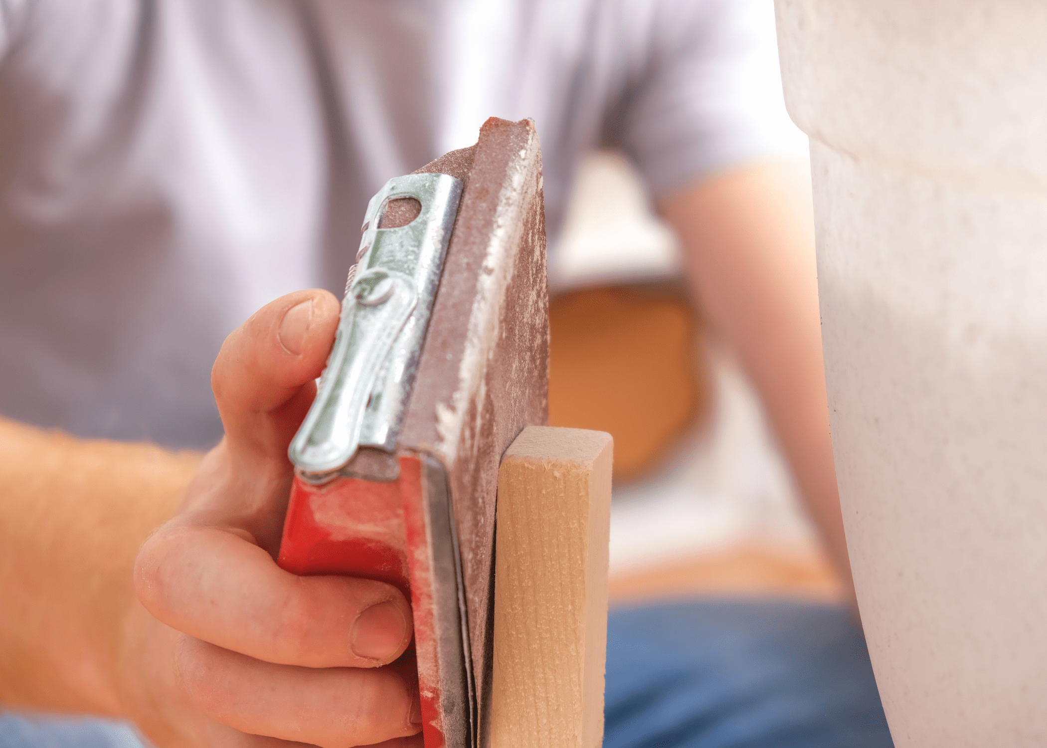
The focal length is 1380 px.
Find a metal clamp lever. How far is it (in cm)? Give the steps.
Pixel: (378, 335)
Endpoints: (332, 478), (431, 174)
Apparent size = sqrt((431 - 332)^2 + (478 - 174)^2) = 320 px
True size: about 6.5 cm
Distance from the camera = focal length * true size / apparent size = 1380 * 6.5 / 320 = 28.0 cm
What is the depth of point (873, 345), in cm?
28.3
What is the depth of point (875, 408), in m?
0.285
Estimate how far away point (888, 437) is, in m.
0.283
